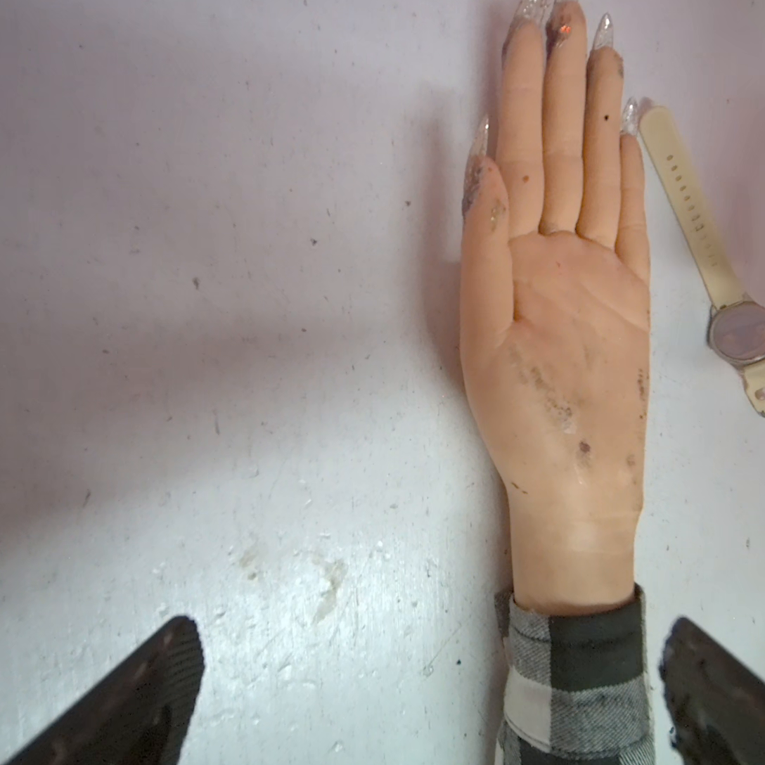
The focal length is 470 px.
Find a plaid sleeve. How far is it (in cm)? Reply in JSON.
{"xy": [574, 740], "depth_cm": 15.9}
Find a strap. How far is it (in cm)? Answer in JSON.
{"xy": [658, 131], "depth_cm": 22.8}
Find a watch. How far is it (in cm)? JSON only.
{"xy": [742, 324], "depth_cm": 27.1}
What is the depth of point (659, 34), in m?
0.224
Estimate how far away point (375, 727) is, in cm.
16.7
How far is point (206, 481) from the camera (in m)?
0.132
